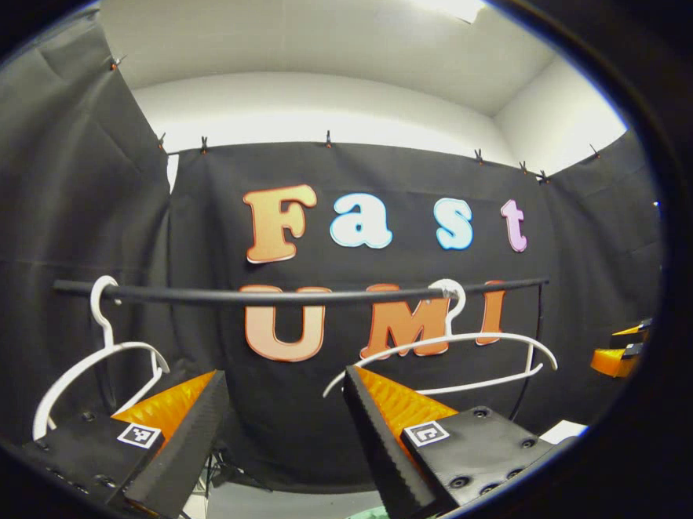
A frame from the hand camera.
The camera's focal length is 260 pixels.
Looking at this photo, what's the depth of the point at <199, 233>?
88.3 cm
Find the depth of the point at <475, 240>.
98.6 cm
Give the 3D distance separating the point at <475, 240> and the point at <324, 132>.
94.1 cm
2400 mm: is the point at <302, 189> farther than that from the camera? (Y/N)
N
